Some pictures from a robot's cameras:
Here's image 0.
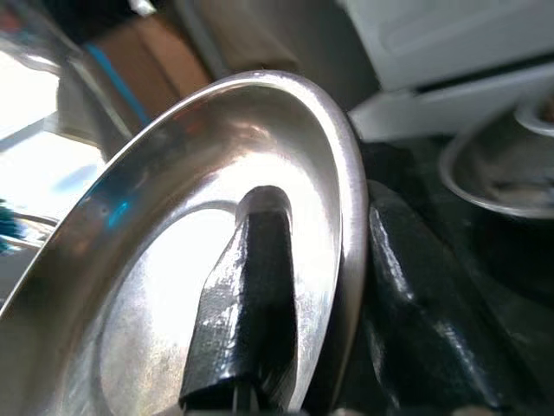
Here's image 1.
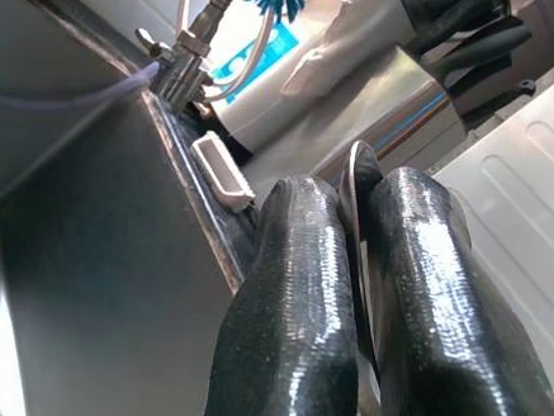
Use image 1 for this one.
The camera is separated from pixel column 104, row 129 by 51.9 cm.
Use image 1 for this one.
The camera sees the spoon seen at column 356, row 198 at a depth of 8.9 cm.
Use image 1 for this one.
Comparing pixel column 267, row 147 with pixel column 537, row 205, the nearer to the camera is pixel column 267, row 147.
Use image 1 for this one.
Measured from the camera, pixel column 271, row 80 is 52.1 cm away.
